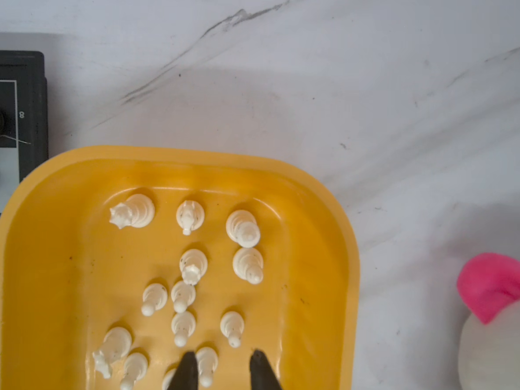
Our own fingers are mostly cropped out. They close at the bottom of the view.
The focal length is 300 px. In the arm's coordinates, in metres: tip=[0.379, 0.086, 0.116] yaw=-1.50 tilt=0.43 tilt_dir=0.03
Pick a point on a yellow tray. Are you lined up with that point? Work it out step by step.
Yellow tray: pixel (75, 269)
Going straight down, the gripper lands at: (215, 276)
Offset right in the image: about -0.088 m
Offset up in the image: about 0.007 m
Image right, in the arm's axes = (cos(yaw), sin(yaw)) = (cos(-1.50), sin(-1.50)) = (0.071, -0.997)
Image up, in the arm's axes = (-sin(yaw), cos(yaw)) = (0.997, 0.071)
Move = offset right * image right + offset up * image up = -0.088 * (0.071, -0.997) + 0.007 * (0.997, 0.071) = (0.001, 0.088) m
Goal = tip + move = (0.379, 0.086) + (0.001, 0.088) = (0.380, 0.174) m
Length of the move = sqrt(0.001^2 + 0.088^2) = 0.088 m
Lined up (within 0.02 m)? 0.088 >= 0.02, so no
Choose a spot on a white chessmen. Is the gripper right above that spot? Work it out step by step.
White chessmen: pixel (116, 346)
Going straight down, the gripper lands at: (215, 276)
Offset right in the image: about -0.062 m
Offset up in the image: about -0.038 m
Image right, in the arm's axes = (cos(yaw), sin(yaw)) = (cos(-1.50), sin(-1.50)) = (0.071, -0.997)
Image up, in the arm's axes = (-sin(yaw), cos(yaw)) = (0.997, 0.071)
Move = offset right * image right + offset up * image up = -0.062 * (0.071, -0.997) + (-0.038) * (0.997, 0.071) = (-0.042, 0.059) m
Goal = tip + move = (0.379, 0.086) + (-0.042, 0.059) = (0.337, 0.145) m
Length of the move = sqrt((-0.042)^2 + 0.059^2) = 0.072 m
Lined up (within 0.02 m)? 0.072 >= 0.02, so no
